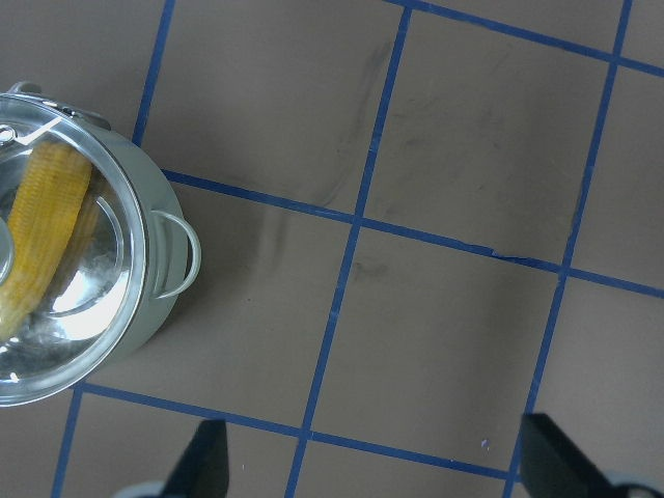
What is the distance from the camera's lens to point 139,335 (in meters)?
0.413

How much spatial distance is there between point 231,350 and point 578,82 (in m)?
0.474

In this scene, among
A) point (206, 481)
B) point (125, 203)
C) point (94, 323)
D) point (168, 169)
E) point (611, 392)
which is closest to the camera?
point (206, 481)

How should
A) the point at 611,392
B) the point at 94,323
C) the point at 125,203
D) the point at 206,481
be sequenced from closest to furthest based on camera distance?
the point at 206,481 → the point at 125,203 → the point at 94,323 → the point at 611,392

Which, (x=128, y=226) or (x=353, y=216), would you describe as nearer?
(x=128, y=226)

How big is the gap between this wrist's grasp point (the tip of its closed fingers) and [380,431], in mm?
392

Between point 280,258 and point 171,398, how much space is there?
0.619ft

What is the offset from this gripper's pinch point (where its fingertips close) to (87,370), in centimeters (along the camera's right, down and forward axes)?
(-20.4, 3.6, 20.9)

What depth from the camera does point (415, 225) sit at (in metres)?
0.517

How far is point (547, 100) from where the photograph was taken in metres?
0.520

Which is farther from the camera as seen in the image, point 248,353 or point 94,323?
point 248,353

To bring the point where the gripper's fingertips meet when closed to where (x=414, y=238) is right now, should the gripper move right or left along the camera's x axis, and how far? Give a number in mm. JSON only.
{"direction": "right", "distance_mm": 71}

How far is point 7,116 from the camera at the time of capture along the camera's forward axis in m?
0.374

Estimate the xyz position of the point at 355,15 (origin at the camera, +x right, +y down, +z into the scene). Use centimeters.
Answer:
(1.8, -24.3, 50.4)

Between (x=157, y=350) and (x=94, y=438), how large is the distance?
0.115m

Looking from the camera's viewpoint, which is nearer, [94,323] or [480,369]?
[94,323]

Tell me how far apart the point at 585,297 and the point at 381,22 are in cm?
37.3

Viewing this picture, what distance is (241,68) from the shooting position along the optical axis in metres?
0.500

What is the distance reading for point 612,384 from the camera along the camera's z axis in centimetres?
53.6

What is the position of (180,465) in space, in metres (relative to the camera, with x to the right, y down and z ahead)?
(-0.039, 0.054, 0.118)

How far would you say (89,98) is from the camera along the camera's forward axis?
492 mm

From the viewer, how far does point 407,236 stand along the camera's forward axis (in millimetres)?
517

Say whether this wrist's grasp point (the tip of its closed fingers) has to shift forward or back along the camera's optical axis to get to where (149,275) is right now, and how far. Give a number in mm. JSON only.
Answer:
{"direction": "forward", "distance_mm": 216}

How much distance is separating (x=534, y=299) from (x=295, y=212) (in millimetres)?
279

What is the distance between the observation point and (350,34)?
0.505 m

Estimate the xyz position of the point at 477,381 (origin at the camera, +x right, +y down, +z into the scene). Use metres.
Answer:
(0.153, 0.149, 0.527)

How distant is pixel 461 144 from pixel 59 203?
39.3 cm
